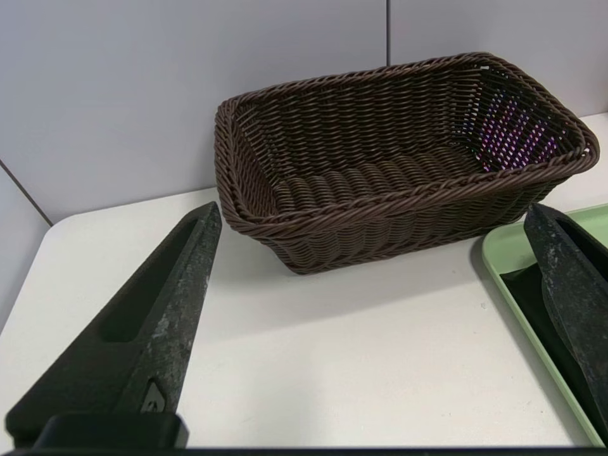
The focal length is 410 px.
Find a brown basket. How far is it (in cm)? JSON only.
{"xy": [383, 160], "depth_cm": 46.8}
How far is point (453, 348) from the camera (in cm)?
31.0
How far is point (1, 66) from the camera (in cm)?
35.2
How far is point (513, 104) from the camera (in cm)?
39.8
